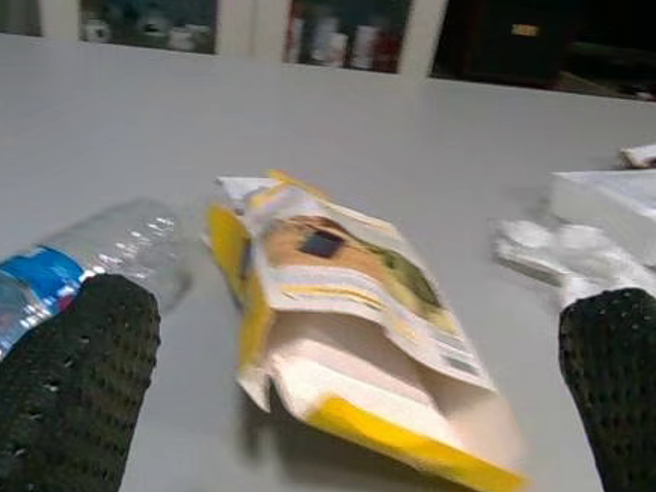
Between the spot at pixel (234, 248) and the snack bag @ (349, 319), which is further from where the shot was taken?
The spot at pixel (234, 248).

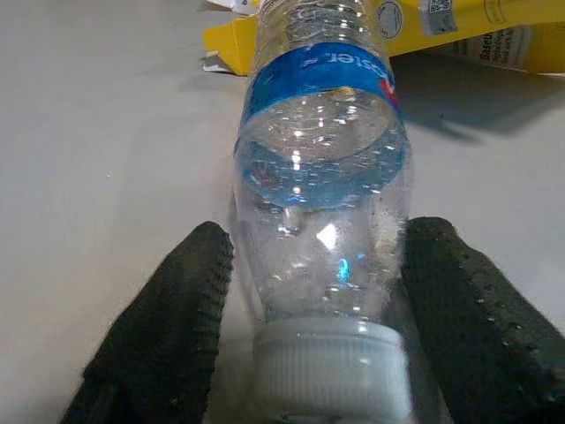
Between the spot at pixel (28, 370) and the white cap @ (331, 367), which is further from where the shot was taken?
The spot at pixel (28, 370).

